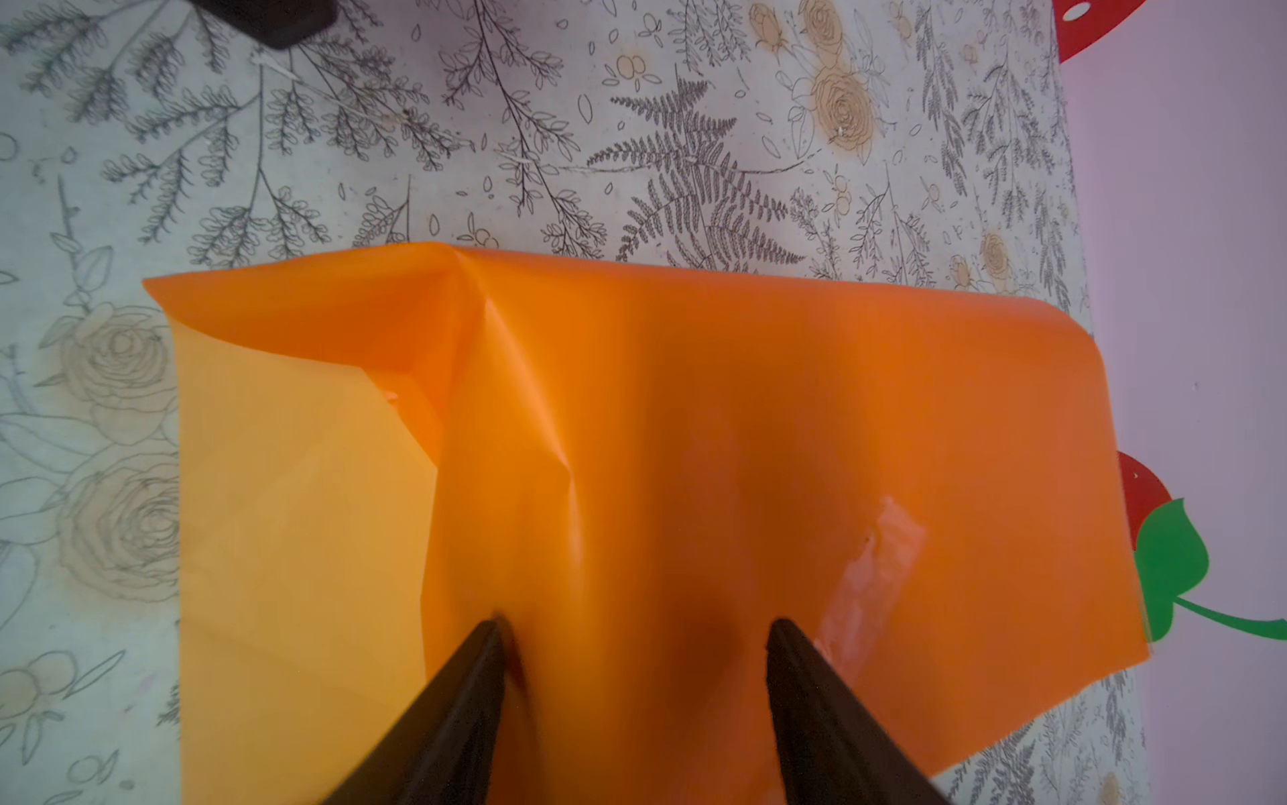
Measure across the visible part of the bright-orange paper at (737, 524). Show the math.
Physical size ≈ 30.8 cm
Opposite edges: (183, 524), (1125, 524)
Size in pixels = 1125 - 183 = 942 px
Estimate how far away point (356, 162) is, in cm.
14.4
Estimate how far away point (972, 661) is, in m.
0.127
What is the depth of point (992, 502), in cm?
13.8
